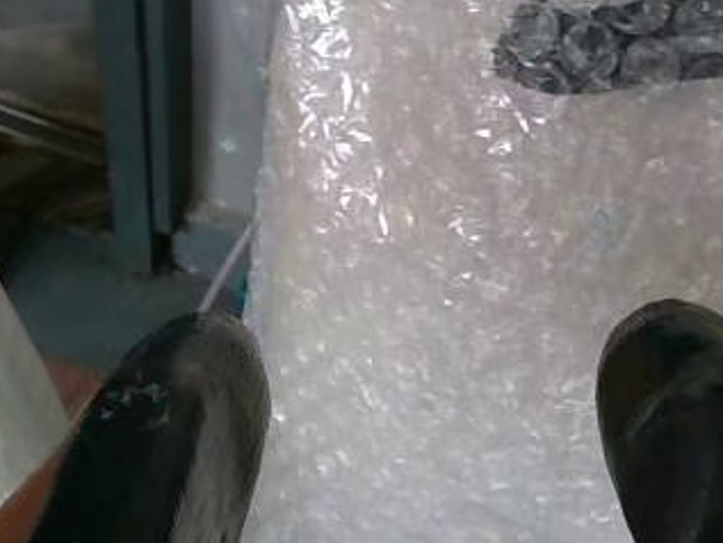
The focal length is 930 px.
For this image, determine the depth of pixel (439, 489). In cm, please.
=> 24.9
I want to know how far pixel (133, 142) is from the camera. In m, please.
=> 0.920
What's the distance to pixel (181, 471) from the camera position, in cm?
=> 6.9
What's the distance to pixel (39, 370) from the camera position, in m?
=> 0.383
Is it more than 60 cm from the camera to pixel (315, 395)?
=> no
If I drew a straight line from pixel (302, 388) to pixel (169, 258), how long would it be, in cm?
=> 76.9
